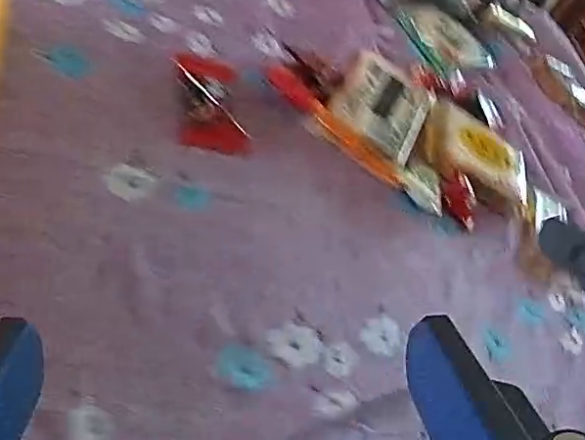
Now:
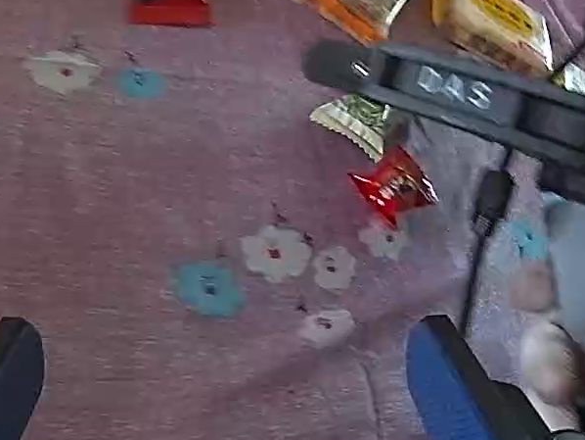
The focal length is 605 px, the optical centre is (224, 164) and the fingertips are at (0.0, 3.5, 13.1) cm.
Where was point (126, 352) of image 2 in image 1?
[179, 413]
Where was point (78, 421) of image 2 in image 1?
out of view
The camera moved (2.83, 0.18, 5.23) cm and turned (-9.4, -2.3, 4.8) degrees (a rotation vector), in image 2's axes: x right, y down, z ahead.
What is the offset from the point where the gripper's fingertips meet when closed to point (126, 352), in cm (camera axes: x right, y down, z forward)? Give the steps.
Match in image 1: (179, 413)
Lens distortion: significant, but it mostly cancels in the depth
With the camera's turn undone = (179, 413) rotated by (9.4, 2.3, -4.8) degrees = (221, 305)
Shift in x = 221 - 126 = 95 px
Pixels from centre = 221 - 224 = -3 px
Depth = (focal length * move right - pixels from centre * move ahead) / shift = (605 * 2.83 - (-3) * 5.23) / 95 = (1712.15 - (-15.69)) / 95 = 1727.84 / 95 = 18.2 cm
Right of the camera: about -3.1 cm
Down from the camera: about 5.9 cm
From the fingertips = (right, down, depth) - fingertips = (-3.1, 5.9, 18.2) - (0.0, 3.5, 13.1) = (-3.1, 2.4, 5.1) cm
Between the fingers? no
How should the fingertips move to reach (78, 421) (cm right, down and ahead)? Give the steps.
Match in image 1: out of view, so can't triangulate
Depth: about 15.7 cm
Right of the camera: about -4.1 cm
Down from the camera: about 7.3 cm
From the fingertips = (right, down, depth) - fingertips = (-4.1, 7.3, 15.7) - (0.0, 3.5, 13.1) = (-4.1, 3.8, 2.6) cm
Between the fingers? no
